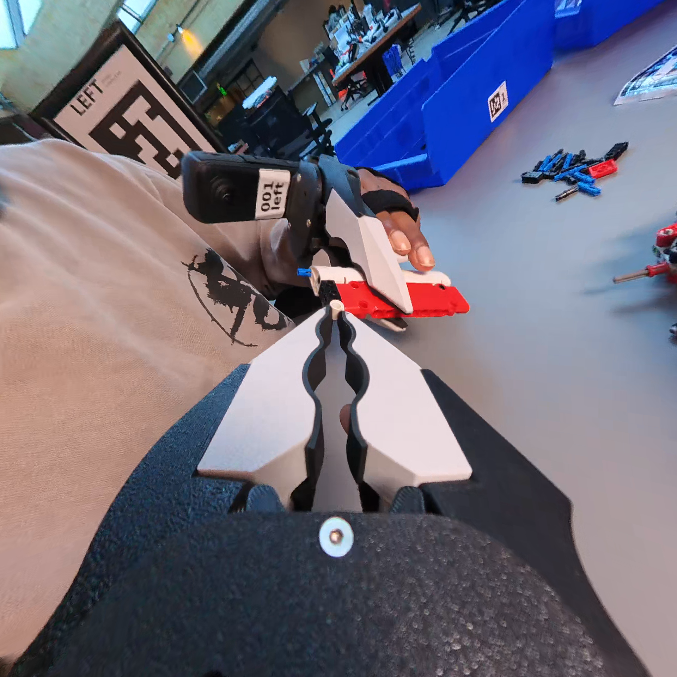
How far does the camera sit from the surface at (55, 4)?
3593mm

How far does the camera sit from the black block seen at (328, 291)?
153mm

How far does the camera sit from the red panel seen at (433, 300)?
175mm

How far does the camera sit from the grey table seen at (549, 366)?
182mm

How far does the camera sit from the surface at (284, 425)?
74mm

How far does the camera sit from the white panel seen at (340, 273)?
168mm

